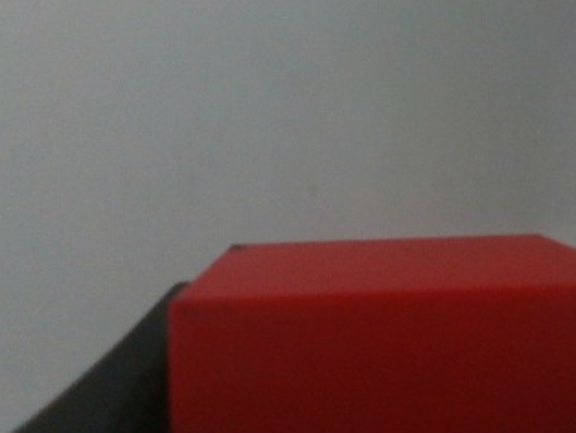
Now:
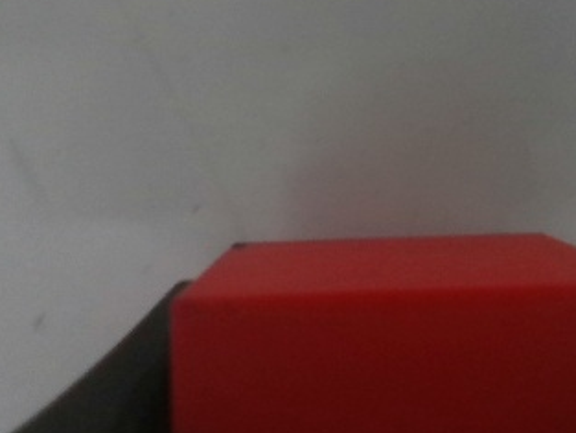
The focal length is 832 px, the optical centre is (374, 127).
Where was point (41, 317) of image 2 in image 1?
out of view
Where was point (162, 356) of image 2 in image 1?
on the gripper
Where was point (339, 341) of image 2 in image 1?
moved
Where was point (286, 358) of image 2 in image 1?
moved
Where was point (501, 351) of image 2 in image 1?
moved
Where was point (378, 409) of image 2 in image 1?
moved
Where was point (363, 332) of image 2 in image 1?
moved
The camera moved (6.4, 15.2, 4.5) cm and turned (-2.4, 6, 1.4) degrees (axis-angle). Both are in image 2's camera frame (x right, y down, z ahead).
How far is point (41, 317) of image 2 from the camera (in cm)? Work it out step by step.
In image 1: out of view, so can't triangulate
Depth ~ 14.1 cm
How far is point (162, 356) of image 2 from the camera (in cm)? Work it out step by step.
In image 1: it moves with the camera, so can't triangulate
Depth ~ 9.4 cm
